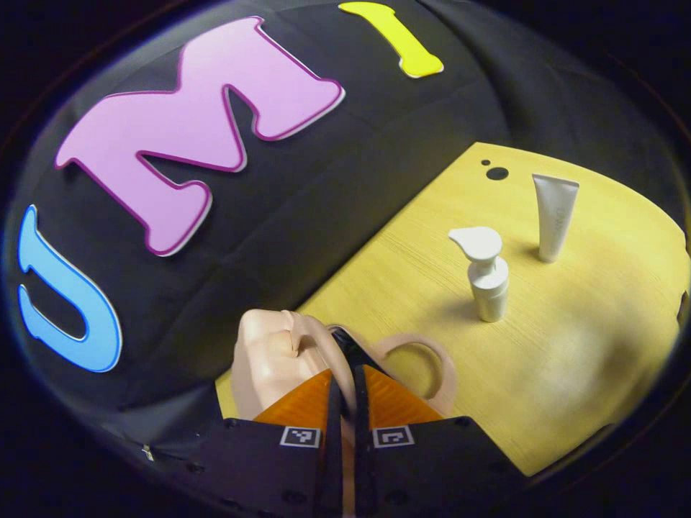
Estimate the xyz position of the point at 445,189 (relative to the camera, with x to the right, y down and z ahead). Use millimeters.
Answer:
(216, -174, 457)

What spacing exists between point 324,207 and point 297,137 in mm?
145

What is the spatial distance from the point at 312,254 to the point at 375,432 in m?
0.395

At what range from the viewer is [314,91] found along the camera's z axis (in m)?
0.255

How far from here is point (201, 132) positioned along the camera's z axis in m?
0.212

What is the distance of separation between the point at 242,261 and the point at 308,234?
12.7cm

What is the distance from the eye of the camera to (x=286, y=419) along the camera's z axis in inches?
2.94

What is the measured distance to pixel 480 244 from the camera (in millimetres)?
172

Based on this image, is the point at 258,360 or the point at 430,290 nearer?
the point at 258,360

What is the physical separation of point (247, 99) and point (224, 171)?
12.1cm

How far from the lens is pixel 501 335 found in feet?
0.803

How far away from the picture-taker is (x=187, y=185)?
241 mm

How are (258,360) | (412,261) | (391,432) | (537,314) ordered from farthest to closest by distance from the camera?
(412,261) → (537,314) → (258,360) → (391,432)

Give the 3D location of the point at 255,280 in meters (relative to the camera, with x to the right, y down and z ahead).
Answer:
(-0.163, 0.042, 0.396)

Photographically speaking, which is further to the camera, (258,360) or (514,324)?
(514,324)

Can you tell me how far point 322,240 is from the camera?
0.437m

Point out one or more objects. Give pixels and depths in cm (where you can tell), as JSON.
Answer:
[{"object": "white tube", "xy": [553, 216]}, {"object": "white pump bottle", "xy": [486, 277], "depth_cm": 19.5}, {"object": "wooden table", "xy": [573, 352]}, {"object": "small peach suitcase", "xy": [267, 352], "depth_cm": 17.3}]

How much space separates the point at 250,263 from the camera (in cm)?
37.1
